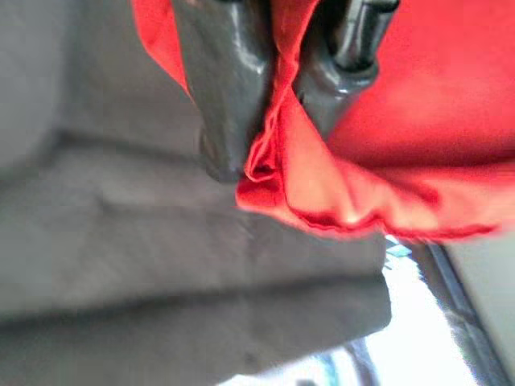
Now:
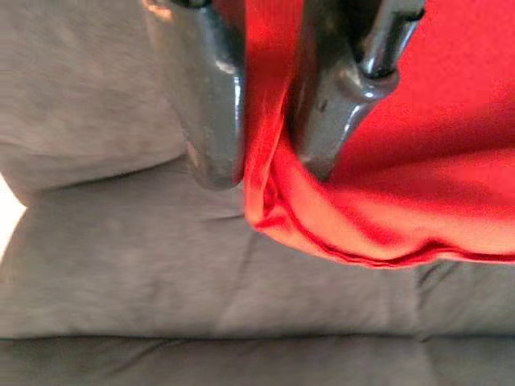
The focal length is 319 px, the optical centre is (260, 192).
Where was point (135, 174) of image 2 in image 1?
out of view
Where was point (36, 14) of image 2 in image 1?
out of view
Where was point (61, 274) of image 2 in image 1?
out of view
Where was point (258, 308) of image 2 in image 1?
[105, 290]
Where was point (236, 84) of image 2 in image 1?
on the gripper
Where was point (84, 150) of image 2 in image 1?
out of view
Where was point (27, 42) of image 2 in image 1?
out of view
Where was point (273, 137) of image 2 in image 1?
moved
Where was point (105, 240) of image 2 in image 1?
out of view
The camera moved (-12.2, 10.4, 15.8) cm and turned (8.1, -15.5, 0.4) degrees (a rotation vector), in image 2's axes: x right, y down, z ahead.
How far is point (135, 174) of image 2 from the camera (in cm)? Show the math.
Match in image 1: out of view, so can't triangulate
Depth ≈ 42.7 cm
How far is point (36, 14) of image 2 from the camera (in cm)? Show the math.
Match in image 1: out of view, so can't triangulate
Depth ≈ 24.8 cm
